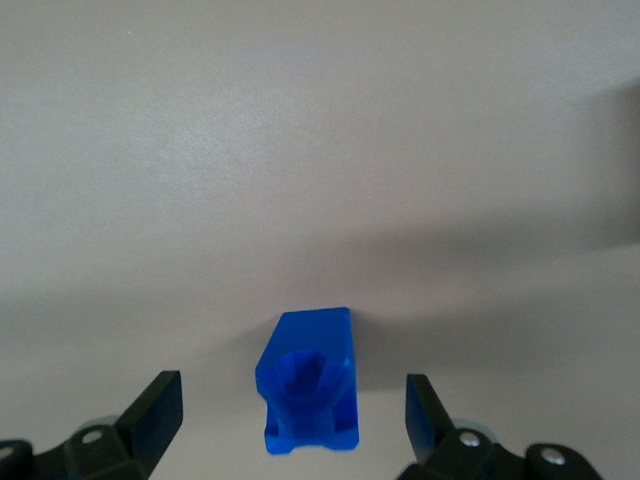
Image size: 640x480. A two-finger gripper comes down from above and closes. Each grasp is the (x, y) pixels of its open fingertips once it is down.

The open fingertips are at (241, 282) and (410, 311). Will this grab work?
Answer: No

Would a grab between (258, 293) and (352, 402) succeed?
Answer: No

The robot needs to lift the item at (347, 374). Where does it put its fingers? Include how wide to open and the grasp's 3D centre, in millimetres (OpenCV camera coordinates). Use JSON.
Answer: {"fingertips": [[248, 387], [377, 378]], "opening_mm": 68, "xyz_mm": [-7, 74, 201]}

